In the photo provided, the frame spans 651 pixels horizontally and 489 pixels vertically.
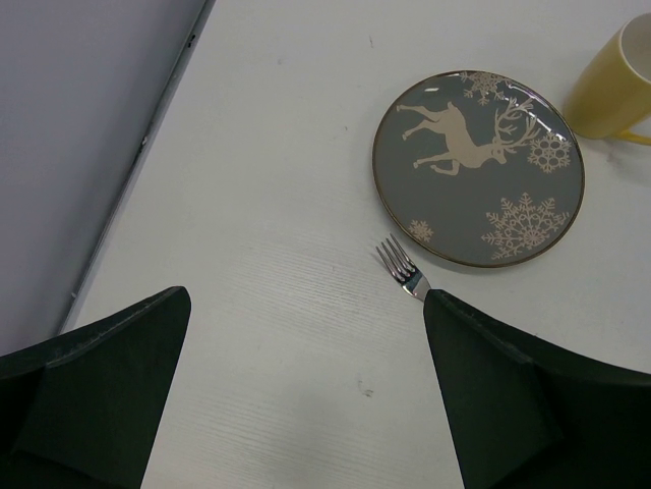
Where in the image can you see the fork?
(399, 267)

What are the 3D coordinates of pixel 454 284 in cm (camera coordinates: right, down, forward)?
(12.8, 3.3, 38.5)

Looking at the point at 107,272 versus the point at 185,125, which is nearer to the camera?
the point at 107,272

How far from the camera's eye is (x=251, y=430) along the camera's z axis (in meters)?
0.354

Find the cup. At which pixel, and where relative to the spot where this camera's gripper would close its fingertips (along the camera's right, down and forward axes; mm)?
(615, 86), offset (268, -164, 201)

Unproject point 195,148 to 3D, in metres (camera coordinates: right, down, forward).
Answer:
(-0.133, -0.108, 0.420)

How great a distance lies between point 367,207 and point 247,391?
21.1cm

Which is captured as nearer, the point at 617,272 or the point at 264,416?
the point at 264,416

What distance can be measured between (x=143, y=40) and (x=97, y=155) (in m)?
0.136

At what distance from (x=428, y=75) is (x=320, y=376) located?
0.341m

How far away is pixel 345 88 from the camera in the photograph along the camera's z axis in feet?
1.432

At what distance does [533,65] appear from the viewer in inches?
17.47

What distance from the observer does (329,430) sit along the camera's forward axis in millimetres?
354

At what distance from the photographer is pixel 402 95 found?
0.411 m

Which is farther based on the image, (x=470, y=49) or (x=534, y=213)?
(x=470, y=49)

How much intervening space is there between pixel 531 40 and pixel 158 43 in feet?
1.399

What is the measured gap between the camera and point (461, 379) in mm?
111

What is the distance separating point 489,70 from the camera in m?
0.442

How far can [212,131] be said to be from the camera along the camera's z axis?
42.4 cm
